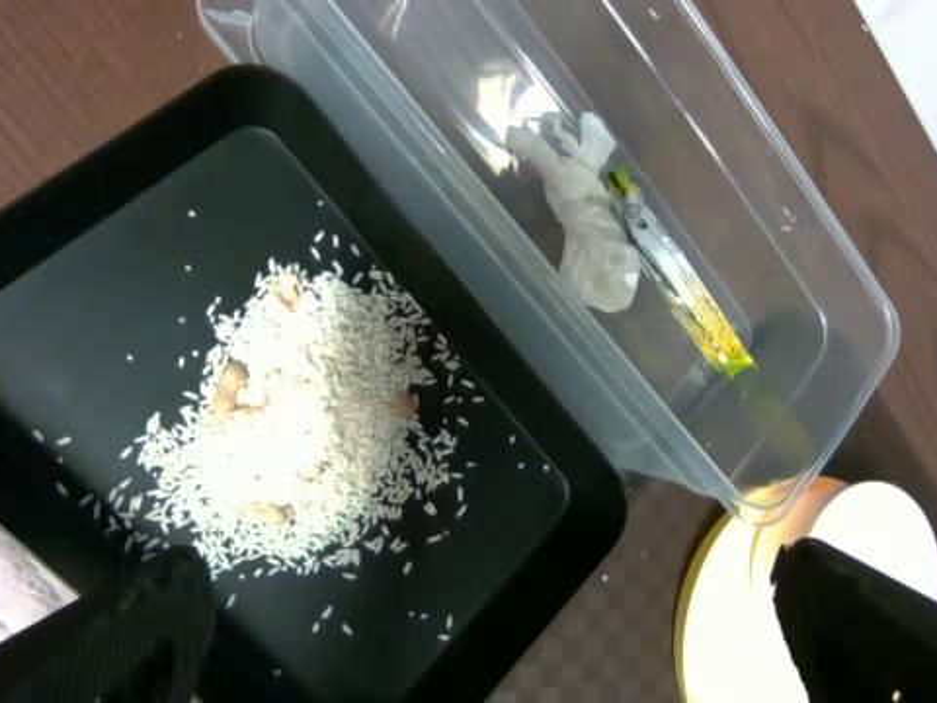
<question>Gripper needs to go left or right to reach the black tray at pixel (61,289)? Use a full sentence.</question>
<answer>The side of the gripper that the black tray is on is the left.</answer>
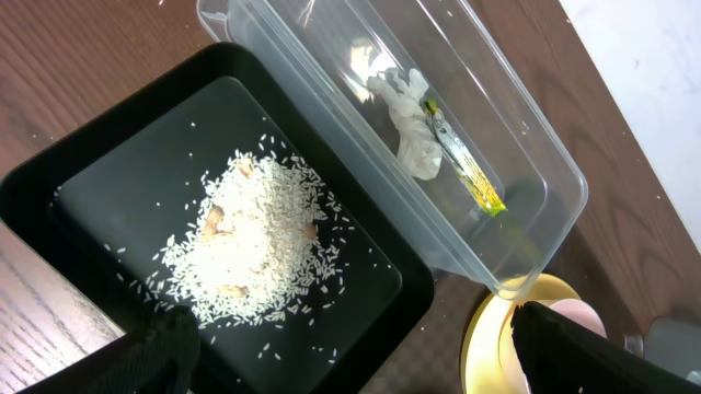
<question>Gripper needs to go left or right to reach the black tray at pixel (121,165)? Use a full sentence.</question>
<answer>The side of the gripper that the black tray is on is the left.</answer>
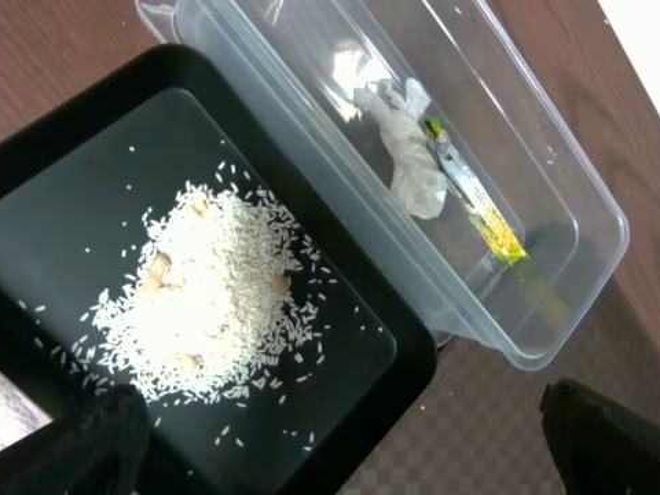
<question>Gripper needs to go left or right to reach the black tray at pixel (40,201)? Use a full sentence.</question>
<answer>The side of the gripper that the black tray is on is the left.</answer>
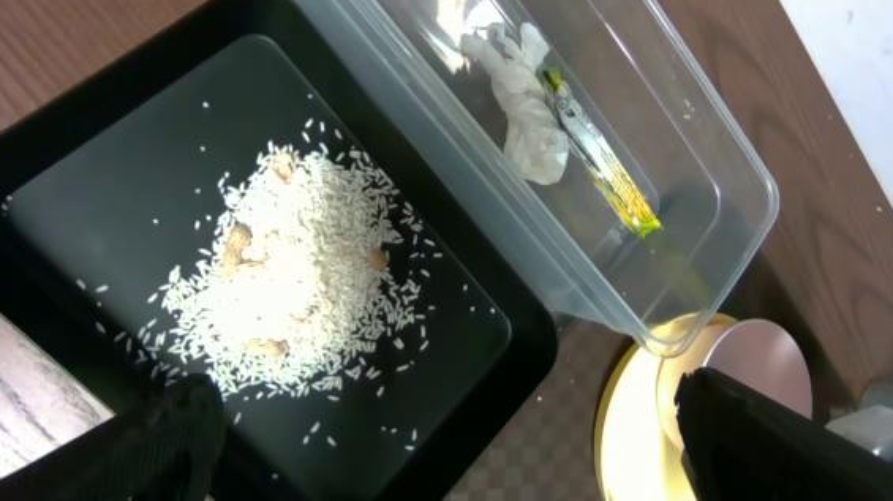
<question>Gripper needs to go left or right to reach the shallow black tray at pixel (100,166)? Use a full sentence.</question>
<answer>The side of the gripper that the shallow black tray is on is the left.</answer>
